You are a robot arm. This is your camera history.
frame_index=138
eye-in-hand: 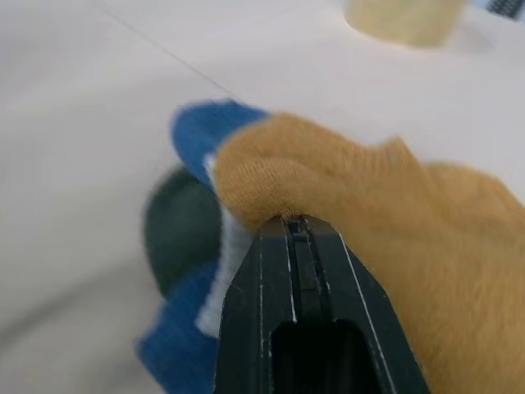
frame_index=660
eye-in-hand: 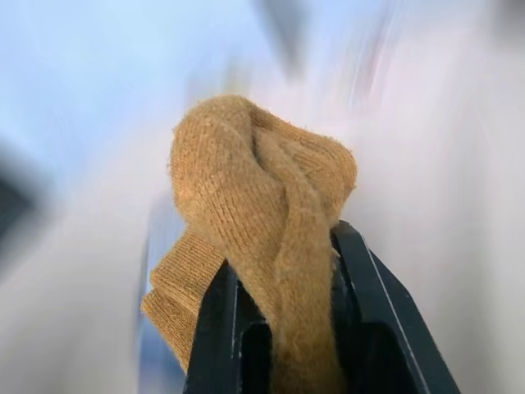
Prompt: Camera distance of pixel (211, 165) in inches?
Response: 2.7

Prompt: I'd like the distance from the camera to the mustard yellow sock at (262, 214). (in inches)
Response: 2.5

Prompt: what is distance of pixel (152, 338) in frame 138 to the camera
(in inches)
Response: 3.5

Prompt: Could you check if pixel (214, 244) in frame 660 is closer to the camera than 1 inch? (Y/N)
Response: N.

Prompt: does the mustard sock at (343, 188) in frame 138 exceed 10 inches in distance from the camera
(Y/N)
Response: N.

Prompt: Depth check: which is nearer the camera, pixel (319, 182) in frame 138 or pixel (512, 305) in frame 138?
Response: pixel (512, 305) in frame 138

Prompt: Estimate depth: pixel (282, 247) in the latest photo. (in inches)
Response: 2.4

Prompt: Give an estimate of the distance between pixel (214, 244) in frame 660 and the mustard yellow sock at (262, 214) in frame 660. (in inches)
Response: 0.5

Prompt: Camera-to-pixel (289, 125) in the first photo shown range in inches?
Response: 5.0

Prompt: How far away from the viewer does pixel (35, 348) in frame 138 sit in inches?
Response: 4.1

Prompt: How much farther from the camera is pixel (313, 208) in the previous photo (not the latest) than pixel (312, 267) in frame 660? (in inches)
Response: 1.6

